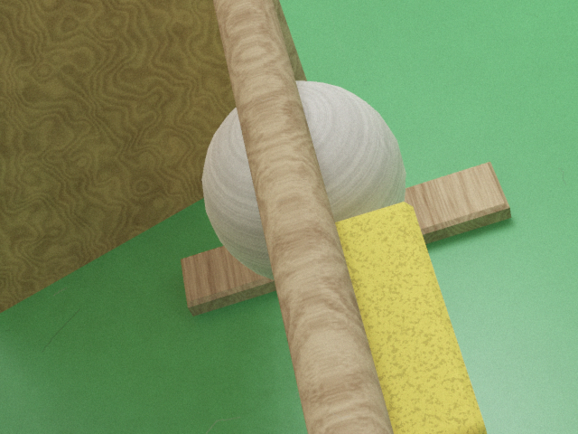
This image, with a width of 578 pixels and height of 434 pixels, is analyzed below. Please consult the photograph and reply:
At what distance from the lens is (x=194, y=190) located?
54.3cm

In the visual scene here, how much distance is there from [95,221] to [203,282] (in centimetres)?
6.9

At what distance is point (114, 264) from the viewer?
1.765 feet

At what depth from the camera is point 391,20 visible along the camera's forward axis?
0.594 metres

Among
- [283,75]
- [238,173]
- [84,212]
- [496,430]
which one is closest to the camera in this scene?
[283,75]

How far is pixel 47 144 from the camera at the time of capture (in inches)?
18.87

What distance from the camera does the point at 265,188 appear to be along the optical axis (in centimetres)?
26.7

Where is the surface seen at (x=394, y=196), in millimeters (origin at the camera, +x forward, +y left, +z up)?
(322, -33, 6)

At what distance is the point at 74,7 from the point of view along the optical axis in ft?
1.438

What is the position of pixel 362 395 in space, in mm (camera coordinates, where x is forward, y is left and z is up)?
(225, -16, -39)

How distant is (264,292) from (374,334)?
0.236m

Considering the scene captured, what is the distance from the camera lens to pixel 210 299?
0.496 metres

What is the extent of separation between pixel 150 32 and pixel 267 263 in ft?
0.592

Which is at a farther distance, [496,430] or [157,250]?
[157,250]

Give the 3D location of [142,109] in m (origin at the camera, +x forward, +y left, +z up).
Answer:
(0.491, 0.070, 0.051)

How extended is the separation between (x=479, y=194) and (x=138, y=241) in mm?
179

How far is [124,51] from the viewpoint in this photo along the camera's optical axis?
1.524ft

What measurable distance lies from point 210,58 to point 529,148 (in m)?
0.164

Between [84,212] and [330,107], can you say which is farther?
[84,212]

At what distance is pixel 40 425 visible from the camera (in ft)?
1.609

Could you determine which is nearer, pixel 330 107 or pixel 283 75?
pixel 283 75

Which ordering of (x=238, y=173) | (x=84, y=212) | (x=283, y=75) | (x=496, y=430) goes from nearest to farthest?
1. (x=283, y=75)
2. (x=238, y=173)
3. (x=496, y=430)
4. (x=84, y=212)

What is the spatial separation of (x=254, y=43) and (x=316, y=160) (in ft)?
0.147
